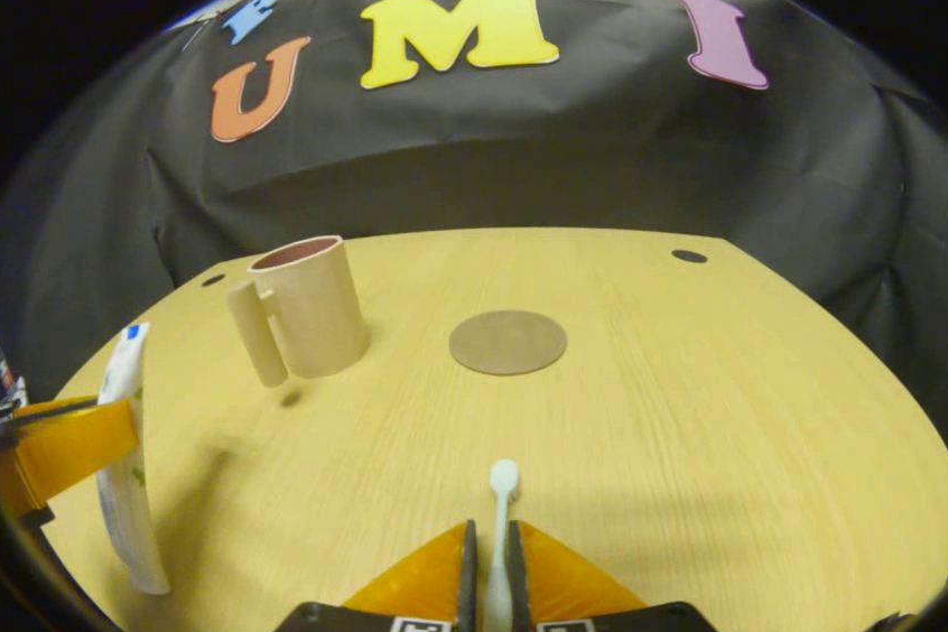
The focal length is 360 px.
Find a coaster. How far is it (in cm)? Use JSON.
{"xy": [510, 342], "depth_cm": 27.1}
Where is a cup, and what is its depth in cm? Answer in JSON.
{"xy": [296, 310], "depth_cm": 20.4}
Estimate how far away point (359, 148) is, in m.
0.474
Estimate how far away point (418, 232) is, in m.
0.579
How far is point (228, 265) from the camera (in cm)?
57.9
